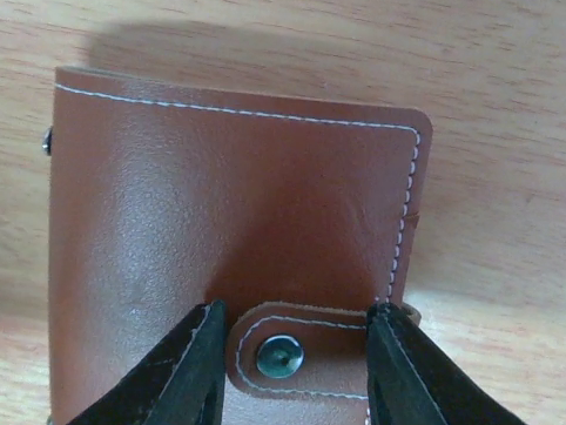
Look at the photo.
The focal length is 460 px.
**Question:** Looking at this frame, how far are the fingertips from the wallet near (x=270, y=206) (centimeters)?
**Answer:** 2.7

